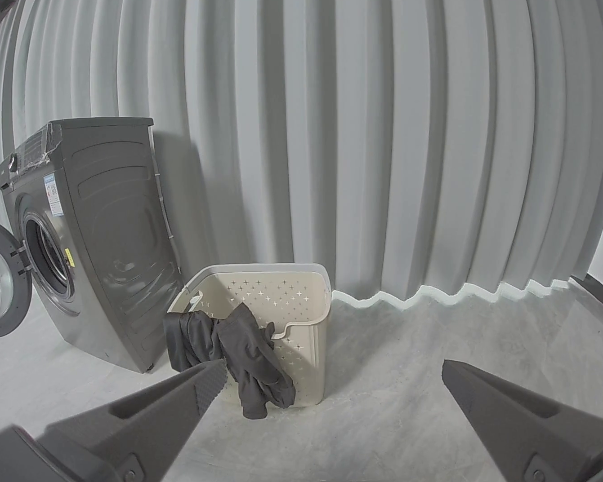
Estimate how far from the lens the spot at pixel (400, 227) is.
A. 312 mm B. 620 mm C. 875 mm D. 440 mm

C.

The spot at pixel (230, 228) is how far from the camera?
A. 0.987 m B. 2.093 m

A.

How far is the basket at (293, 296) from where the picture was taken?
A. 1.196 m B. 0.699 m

B.

